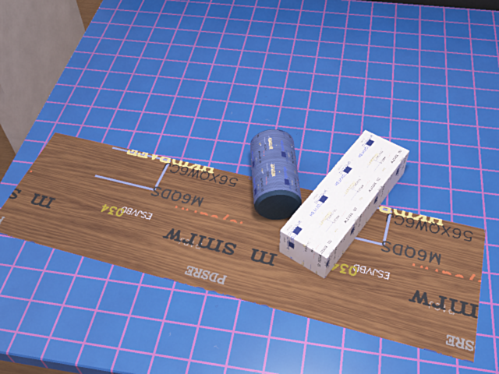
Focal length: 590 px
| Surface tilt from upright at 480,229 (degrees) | 89 deg |
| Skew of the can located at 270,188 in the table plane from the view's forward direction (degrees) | 1 deg |
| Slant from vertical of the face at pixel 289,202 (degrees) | 0 deg |
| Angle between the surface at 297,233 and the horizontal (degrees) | 0 deg |
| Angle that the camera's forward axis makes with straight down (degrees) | 39 deg |
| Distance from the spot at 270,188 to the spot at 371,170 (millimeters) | 147 mm |
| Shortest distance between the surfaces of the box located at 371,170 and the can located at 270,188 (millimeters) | 8 mm |
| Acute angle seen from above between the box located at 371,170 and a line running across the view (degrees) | 53 deg |
